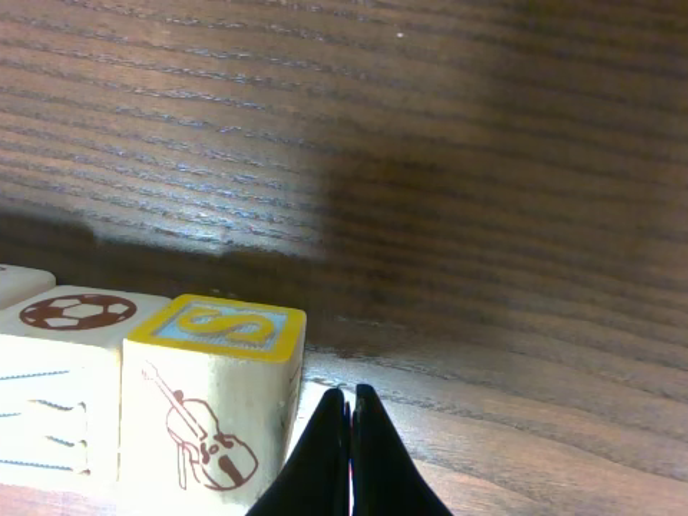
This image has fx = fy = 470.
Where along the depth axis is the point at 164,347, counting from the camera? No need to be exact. 8 cm
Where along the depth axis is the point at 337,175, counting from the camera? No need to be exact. 10 cm
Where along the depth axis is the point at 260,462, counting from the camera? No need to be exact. 8 cm
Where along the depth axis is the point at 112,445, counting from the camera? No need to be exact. 8 cm
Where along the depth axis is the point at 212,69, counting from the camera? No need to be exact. 10 cm
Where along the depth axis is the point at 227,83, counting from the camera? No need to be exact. 10 cm
